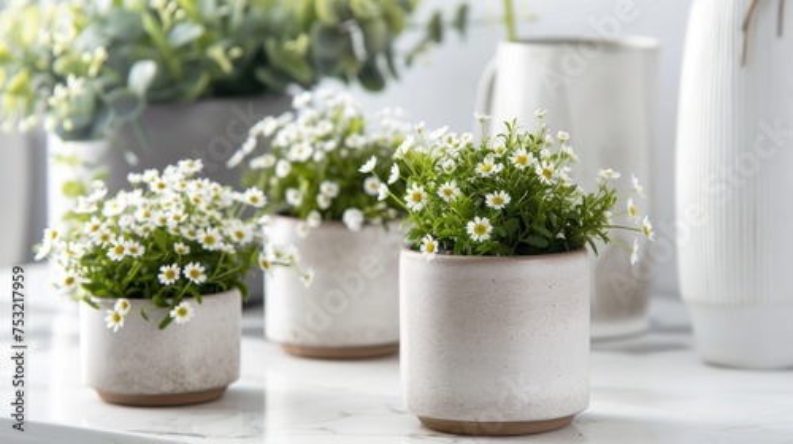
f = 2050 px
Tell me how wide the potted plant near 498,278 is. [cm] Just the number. 12.5
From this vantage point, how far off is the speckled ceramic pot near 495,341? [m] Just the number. 1.078
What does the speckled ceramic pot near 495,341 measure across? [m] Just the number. 0.099
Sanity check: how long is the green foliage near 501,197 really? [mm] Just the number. 140
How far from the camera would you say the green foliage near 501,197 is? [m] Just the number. 1.076
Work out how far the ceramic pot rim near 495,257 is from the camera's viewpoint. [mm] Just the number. 1076
